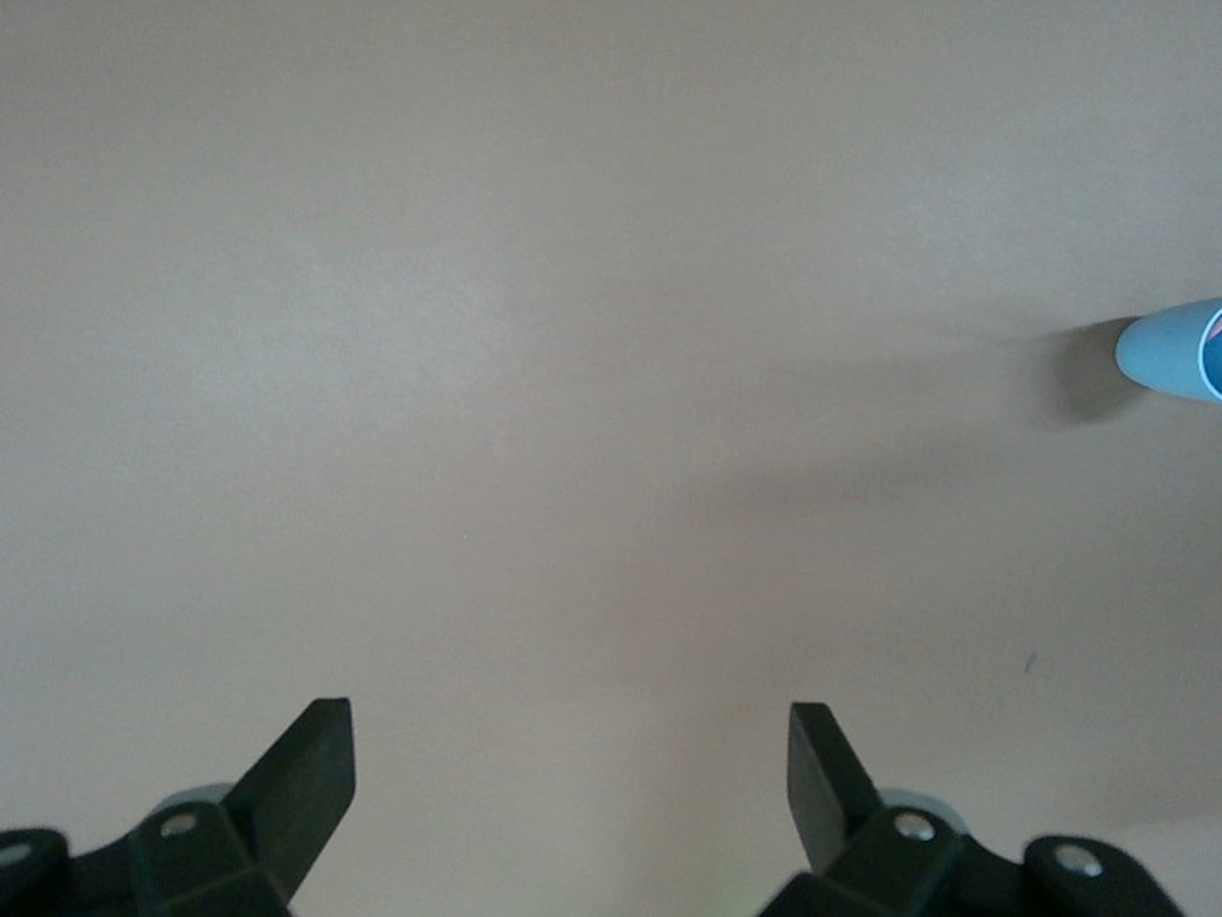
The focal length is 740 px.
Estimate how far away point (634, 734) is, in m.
0.645
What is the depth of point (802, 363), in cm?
59.5
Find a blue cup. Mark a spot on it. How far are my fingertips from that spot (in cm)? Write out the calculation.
Where the fingertips would meet: pixel (570, 746), depth ≈ 16.4 cm
Blue cup: pixel (1169, 352), depth ≈ 52.2 cm
Ahead = object depth - fingertip depth = 52.2 - 16.4 = 35.8 cm
Right of the fingertips ≈ 40.4 cm
Down from the fingertips ≈ -14.4 cm
Total distance = √(ahead² + right² + down²) = √(35.8² + 40.4² + (-14.4)²) = 55.9 cm
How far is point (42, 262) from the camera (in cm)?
58.3
